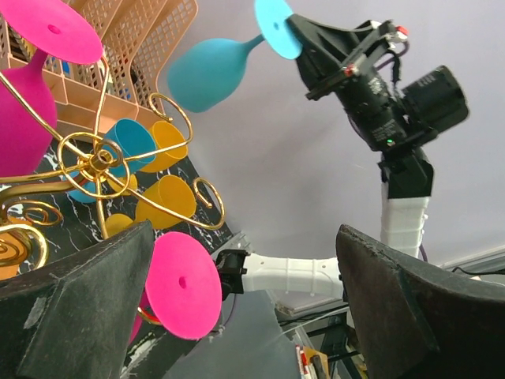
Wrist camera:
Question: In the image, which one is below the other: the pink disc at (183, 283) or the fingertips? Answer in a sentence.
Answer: In the image, the pink disc at (183, 283) is below the fingertips.

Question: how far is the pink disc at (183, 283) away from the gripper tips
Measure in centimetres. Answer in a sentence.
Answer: The pink disc at (183, 283) sits 9.6 cm from the gripper's fingertips.

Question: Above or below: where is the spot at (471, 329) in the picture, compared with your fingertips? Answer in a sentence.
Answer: In the picture, the spot at (471, 329) is below the fingertips.

